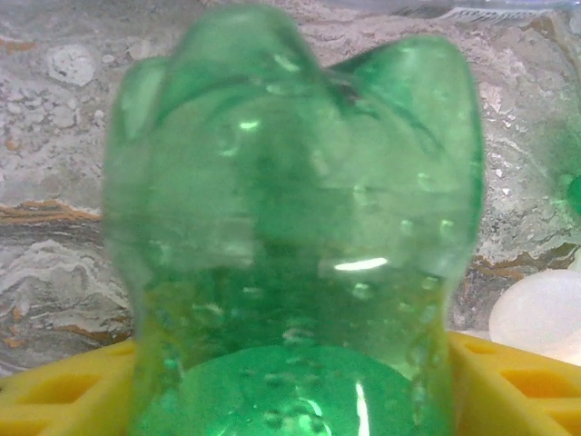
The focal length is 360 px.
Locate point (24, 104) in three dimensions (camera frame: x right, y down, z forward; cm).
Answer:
(-6.5, -2.7, 8.5)

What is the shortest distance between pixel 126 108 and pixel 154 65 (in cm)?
1.4

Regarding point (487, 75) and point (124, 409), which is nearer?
point (124, 409)

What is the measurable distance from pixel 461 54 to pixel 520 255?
71 mm

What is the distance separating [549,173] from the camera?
12.5cm

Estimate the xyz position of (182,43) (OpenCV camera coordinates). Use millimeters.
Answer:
(-30, -46, 94)

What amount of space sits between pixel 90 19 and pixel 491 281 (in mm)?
141

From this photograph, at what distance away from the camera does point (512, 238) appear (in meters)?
0.12

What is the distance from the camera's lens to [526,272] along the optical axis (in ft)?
0.41

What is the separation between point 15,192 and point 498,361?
4.51 inches

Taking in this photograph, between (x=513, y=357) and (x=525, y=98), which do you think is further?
(x=525, y=98)

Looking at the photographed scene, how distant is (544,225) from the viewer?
0.12 metres

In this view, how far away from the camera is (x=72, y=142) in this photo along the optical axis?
0.09 metres

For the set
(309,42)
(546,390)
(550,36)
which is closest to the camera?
(546,390)

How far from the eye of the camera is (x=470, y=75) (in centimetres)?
11.6

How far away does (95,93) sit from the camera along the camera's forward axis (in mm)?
89

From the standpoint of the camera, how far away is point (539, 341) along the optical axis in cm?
8.4

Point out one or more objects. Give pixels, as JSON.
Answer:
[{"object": "small green bottle", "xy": [290, 209]}]
